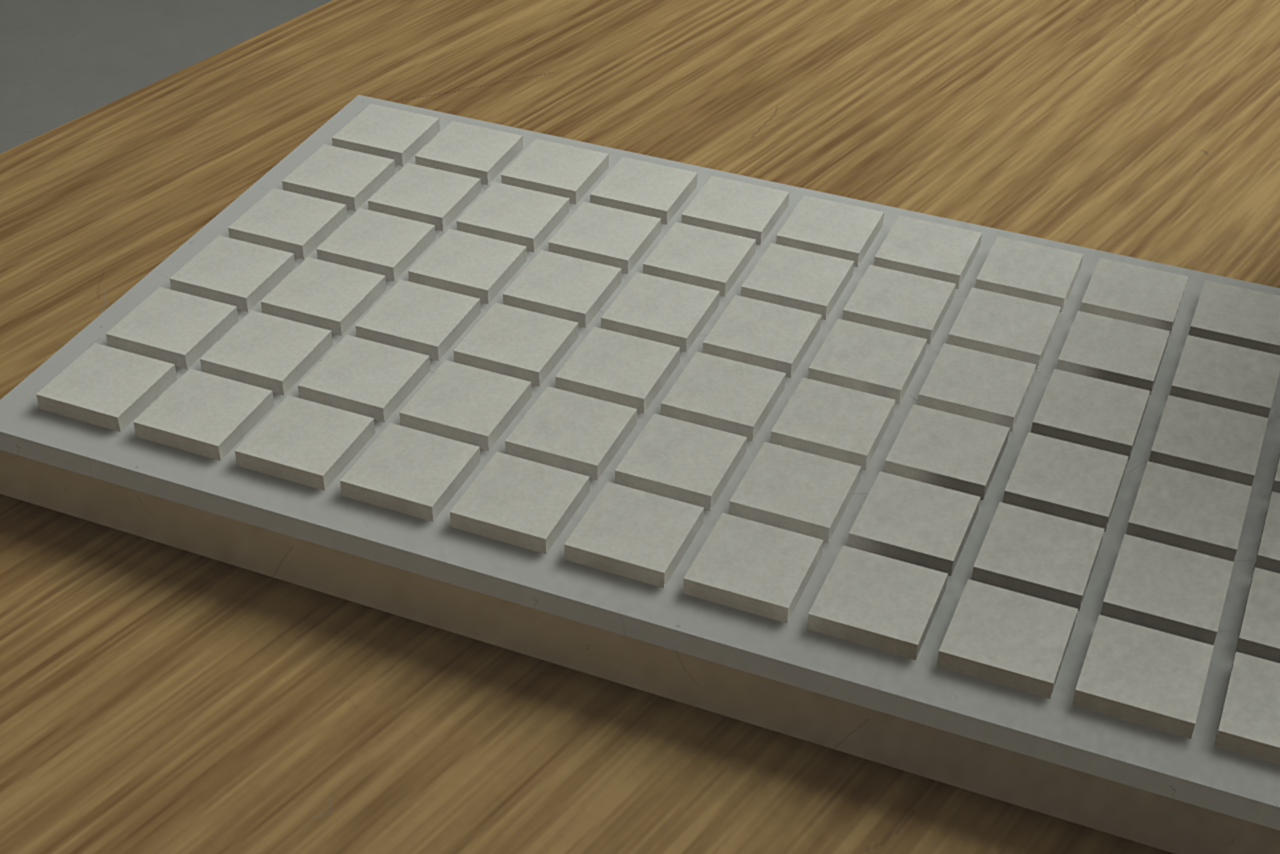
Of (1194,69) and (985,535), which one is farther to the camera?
(1194,69)

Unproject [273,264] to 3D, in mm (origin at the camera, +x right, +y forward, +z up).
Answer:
(-66, 330, 29)

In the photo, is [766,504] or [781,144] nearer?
[766,504]

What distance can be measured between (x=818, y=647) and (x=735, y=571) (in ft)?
0.056

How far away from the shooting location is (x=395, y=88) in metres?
0.422

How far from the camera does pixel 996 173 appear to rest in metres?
0.393

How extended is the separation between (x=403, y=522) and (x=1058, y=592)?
0.098m

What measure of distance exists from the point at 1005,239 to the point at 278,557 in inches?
5.78

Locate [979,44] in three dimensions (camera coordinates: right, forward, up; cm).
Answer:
(8.2, 44.3, 9.3)

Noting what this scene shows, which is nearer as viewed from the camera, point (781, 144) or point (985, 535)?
point (985, 535)

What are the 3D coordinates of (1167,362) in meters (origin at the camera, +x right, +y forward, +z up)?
(0.091, 0.313, 0.011)

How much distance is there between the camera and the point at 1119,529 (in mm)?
278

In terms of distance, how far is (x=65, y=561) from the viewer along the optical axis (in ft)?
0.956

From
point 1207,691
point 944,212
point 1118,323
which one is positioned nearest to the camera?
point 1207,691

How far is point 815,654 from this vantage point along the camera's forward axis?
0.840ft

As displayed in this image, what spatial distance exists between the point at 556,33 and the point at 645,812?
0.247 metres

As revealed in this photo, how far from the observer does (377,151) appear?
0.366 metres

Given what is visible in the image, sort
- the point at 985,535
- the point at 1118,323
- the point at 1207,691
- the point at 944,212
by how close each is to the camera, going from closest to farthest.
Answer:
1. the point at 1207,691
2. the point at 985,535
3. the point at 1118,323
4. the point at 944,212

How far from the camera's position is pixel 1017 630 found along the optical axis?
0.256m

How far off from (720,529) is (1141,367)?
84mm

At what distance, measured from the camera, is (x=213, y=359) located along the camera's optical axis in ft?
1.006

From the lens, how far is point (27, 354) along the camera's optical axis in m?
0.337

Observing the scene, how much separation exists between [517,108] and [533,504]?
0.162 m
